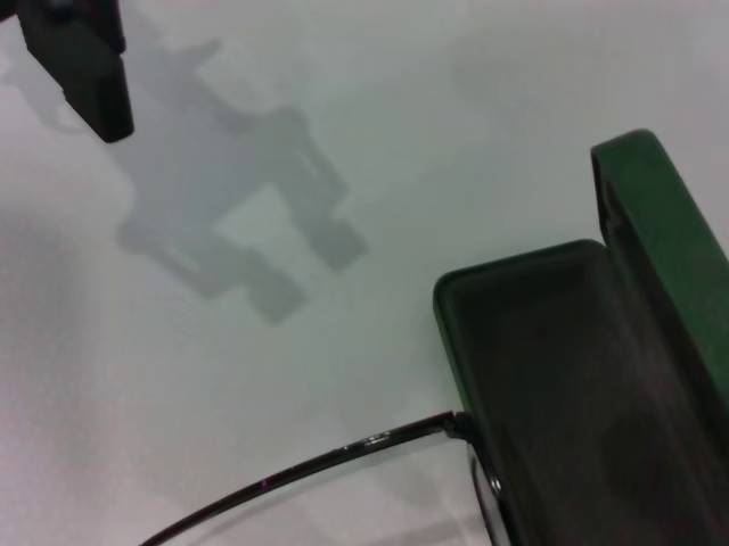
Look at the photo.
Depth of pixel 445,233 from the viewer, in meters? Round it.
Around 0.28 m.
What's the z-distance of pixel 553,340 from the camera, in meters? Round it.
Estimated at 0.25 m.
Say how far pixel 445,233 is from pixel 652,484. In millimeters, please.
About 118 mm.
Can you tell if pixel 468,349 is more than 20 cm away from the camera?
yes
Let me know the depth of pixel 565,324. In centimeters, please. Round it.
Approximately 25 cm.
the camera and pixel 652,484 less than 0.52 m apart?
yes
